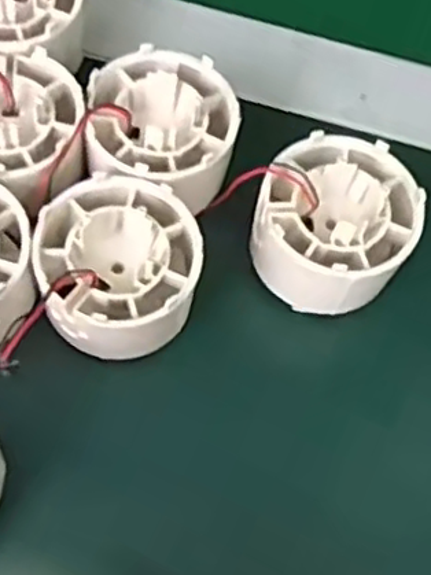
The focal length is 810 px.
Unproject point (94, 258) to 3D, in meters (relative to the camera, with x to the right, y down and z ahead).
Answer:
(-0.039, -0.009, 0.259)

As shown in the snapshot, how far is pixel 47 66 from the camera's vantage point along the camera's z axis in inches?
11.00

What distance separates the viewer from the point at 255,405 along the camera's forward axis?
285 mm

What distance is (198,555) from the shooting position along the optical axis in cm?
27.4

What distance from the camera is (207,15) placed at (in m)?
0.333

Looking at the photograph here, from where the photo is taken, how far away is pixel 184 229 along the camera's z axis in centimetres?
26.0

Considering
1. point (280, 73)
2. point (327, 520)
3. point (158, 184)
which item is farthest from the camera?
point (280, 73)

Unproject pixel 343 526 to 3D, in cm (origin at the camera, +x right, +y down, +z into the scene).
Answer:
(4.5, 8.4, 28.6)

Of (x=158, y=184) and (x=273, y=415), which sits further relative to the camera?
(x=273, y=415)

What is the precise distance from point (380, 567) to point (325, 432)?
5.0 centimetres

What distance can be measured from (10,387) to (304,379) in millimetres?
102

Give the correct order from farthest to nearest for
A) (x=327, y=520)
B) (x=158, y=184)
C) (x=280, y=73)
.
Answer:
(x=280, y=73)
(x=327, y=520)
(x=158, y=184)

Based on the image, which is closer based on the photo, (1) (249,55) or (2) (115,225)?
(2) (115,225)

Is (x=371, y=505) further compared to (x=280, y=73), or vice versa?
(x=280, y=73)

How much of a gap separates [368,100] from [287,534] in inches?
6.74

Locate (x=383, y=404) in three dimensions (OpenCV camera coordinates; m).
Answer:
(0.060, 0.042, 0.293)

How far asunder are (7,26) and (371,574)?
23.0 cm

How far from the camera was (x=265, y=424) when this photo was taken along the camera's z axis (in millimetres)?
285

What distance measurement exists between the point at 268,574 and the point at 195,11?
221mm

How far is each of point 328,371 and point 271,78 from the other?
12.0 cm

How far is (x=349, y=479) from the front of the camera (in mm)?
288

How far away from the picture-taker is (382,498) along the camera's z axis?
28.8cm

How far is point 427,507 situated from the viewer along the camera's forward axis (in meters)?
0.288
